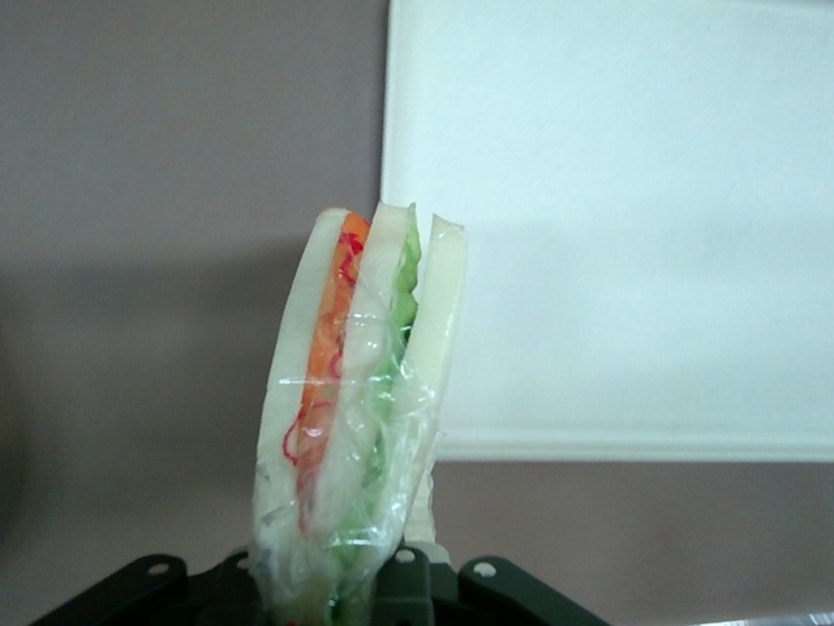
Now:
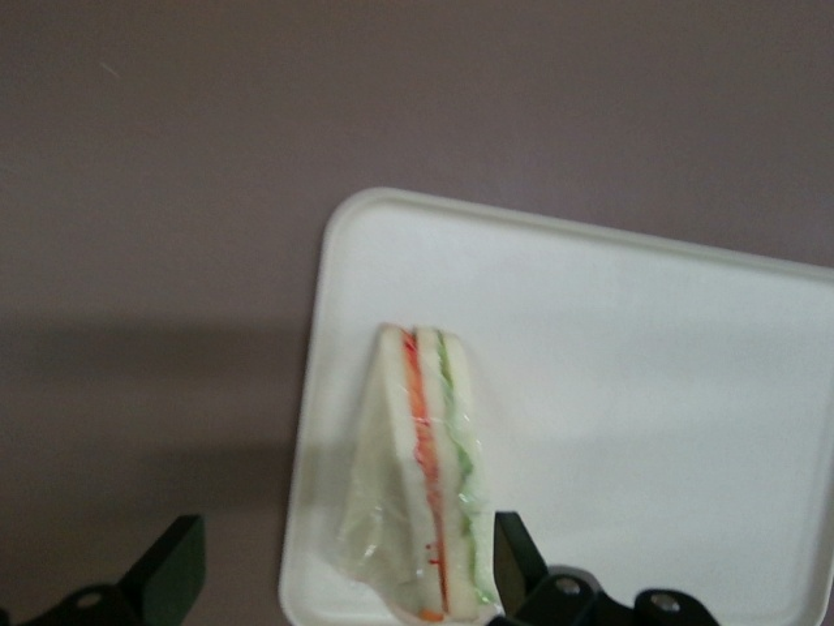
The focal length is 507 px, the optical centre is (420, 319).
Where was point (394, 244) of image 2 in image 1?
[468, 19]
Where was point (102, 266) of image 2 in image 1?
[148, 71]
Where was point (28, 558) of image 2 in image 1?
[129, 386]
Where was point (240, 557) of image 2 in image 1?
hidden
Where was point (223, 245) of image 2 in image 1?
[276, 36]
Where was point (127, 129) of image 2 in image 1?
out of view
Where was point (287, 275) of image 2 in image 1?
[350, 68]
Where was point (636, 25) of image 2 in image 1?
out of view
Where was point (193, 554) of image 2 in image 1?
on the gripper
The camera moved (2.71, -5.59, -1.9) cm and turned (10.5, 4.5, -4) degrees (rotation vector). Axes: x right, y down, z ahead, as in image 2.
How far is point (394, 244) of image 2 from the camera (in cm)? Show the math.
In image 1: (468, 19)
Lens distortion: small
Without the rotation = (468, 19) rotated by (-10.5, -4.5, 4) degrees = (442, 137)
Shift in y = 137 - 244 = -107 px
Pixels from centre = 137 - 319 = -182 px
Depth = (focal length × move down - pixels from centre × move ahead) / shift = (507 × (-5.59) - (-182) × (-1.9)) / (-107) = (-2834.13 - 345.8) / (-107) = -3179.93 / (-107) = 29.7 cm
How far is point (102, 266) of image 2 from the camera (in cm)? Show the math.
In image 1: (148, 71)
Lens distortion: small
Without the rotation = (148, 71) rotated by (-10.5, -4.5, 4) degrees = (131, 151)
Shift in y = 151 - 266 = -115 px
Pixels from centre = 151 - 319 = -168 px
Depth = (focal length × move down - pixels from centre × move ahead) / shift = (507 × (-5.59) - (-168) × (-1.9)) / (-115) = (-2834.13 - 319.2) / (-115) = -3153.33 / (-115) = 27.4 cm
